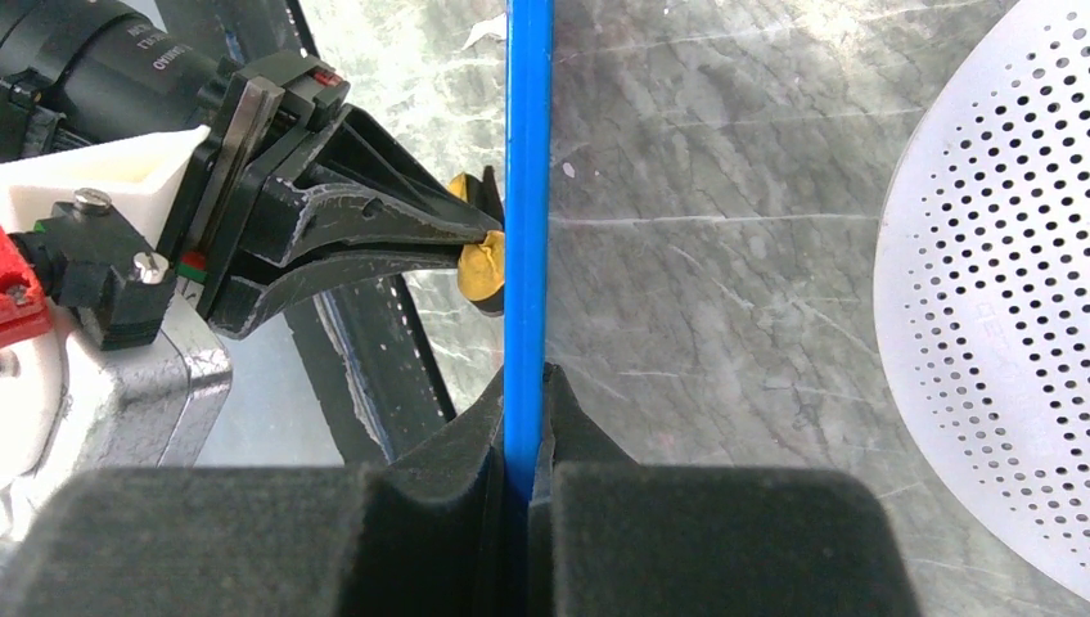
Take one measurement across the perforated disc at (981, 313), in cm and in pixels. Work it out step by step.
Physical span: about 13.4 cm
Endpoints: (981, 41), (981, 523)
Span in the image = 523 - 41 = 482 px
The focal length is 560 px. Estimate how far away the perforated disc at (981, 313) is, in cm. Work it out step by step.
Distance = focal length * physical span / span in the image = 560 * 13.4 / 482 = 15.6 cm
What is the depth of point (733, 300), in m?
0.251
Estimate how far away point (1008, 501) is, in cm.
15.8
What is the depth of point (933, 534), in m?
0.229
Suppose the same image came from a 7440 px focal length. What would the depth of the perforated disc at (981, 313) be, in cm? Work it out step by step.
Distance = focal length * physical span / span in the image = 7440 * 13.4 / 482 = 206.8 cm
